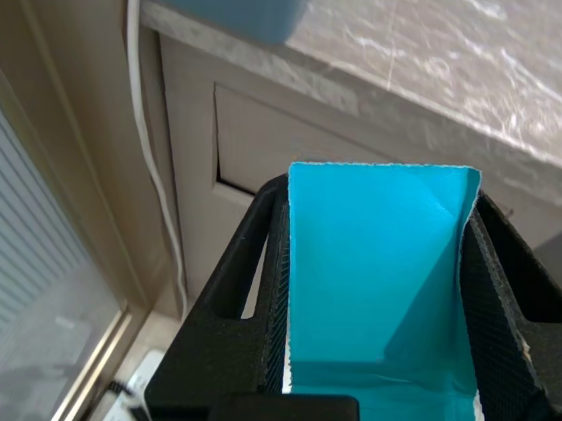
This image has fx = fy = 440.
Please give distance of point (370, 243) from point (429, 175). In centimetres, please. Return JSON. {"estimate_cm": 2.2}
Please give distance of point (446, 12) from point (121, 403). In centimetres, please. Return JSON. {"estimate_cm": 94.2}
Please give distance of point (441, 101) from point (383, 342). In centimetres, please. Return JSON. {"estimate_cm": 20.1}
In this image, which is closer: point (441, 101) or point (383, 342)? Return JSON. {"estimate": "point (383, 342)"}
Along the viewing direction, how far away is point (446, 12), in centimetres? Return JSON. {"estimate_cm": 30.9}
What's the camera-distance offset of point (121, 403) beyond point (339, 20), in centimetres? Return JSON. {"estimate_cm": 65.4}
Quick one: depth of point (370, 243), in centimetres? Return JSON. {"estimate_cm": 10.7}
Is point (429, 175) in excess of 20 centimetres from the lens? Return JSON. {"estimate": false}
